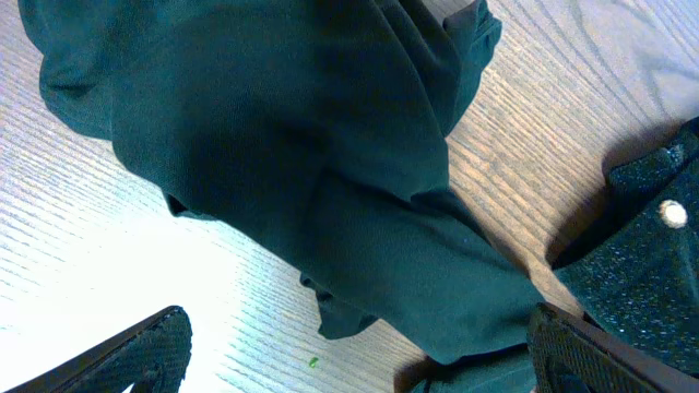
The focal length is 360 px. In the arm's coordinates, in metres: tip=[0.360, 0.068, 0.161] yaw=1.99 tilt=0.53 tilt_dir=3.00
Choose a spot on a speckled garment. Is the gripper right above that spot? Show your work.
Speckled garment: pixel (629, 276)
Going straight down, the gripper lands at: (293, 256)
Offset right in the picture: about 0.302 m
Offset up in the picture: about -0.038 m
Picture right, in the arm's axes = (cos(yaw), sin(yaw)) = (cos(1.99), sin(1.99)) = (-0.407, 0.913)
Picture up, in the arm's axes = (-sin(yaw), cos(yaw)) = (-0.913, -0.407)
Move = offset right * picture right + offset up * picture up = 0.302 * (-0.407, 0.913) + (-0.038) * (-0.913, -0.407) = (-0.088, 0.291) m
Goal = tip + move = (0.360, 0.068) + (-0.088, 0.291) = (0.272, 0.359) m
Length of the move = sqrt((-0.088)^2 + 0.291^2) = 0.304 m
Lined up (within 0.02 m)? 0.304 >= 0.02, so no
